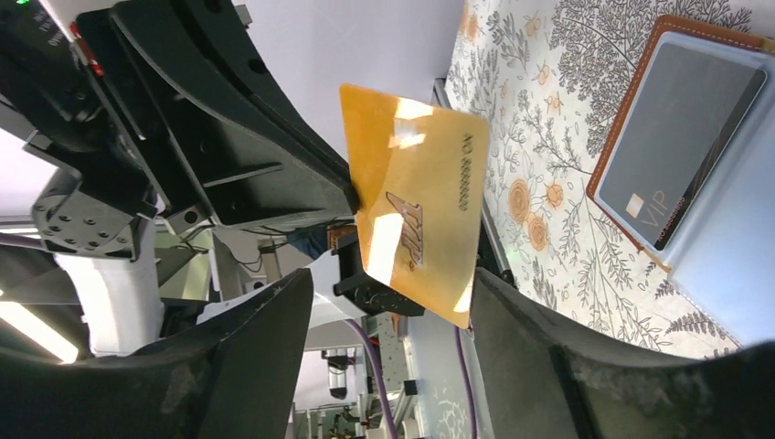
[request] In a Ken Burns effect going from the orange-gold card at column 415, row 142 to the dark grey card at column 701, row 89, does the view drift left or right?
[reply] right
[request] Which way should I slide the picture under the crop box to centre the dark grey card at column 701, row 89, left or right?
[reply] left
